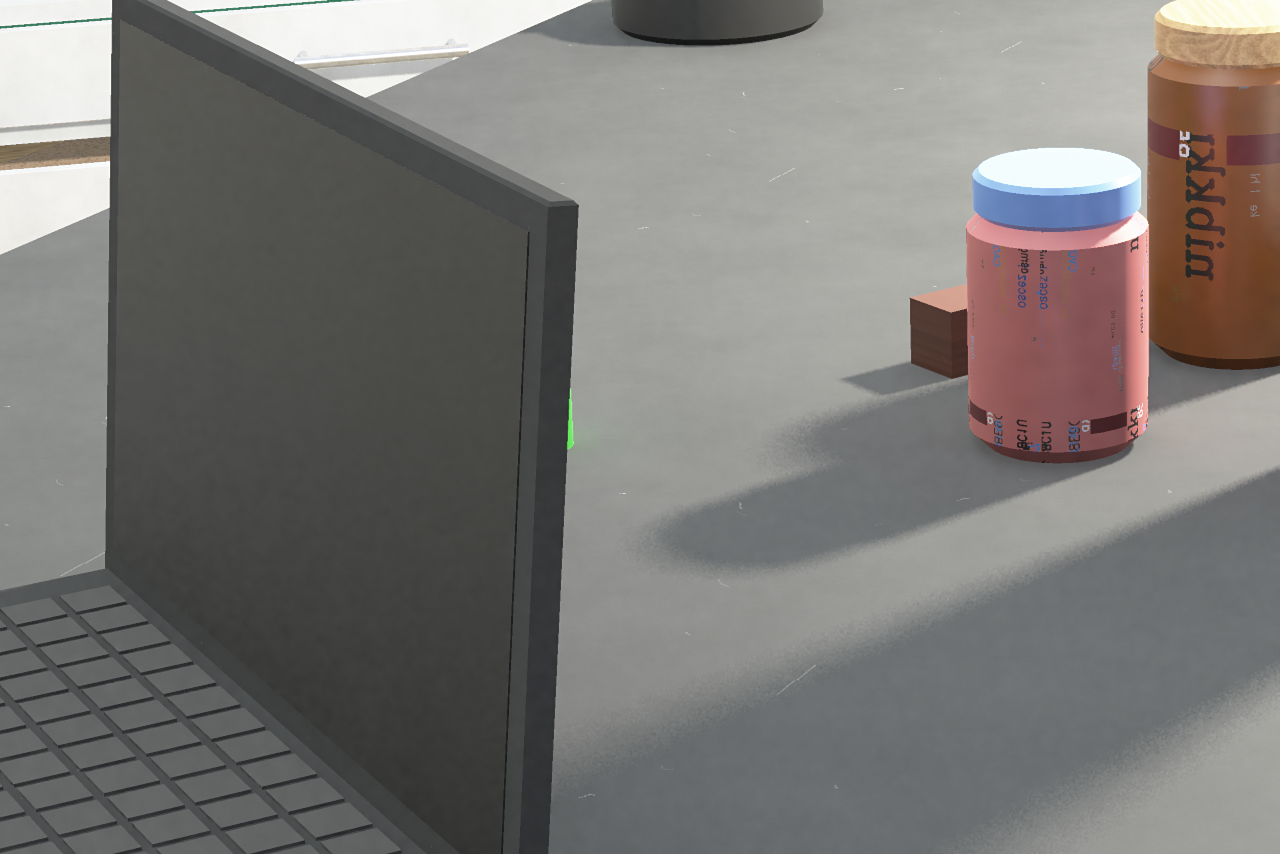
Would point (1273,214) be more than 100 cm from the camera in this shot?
Yes

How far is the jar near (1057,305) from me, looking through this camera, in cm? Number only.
125.0

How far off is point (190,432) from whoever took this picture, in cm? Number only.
110.4

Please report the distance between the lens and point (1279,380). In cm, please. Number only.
134.8

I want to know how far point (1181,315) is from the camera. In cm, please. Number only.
135.9

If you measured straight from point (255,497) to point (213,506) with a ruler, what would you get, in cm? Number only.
3.4

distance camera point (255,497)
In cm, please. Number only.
106.1

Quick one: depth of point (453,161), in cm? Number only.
92.3

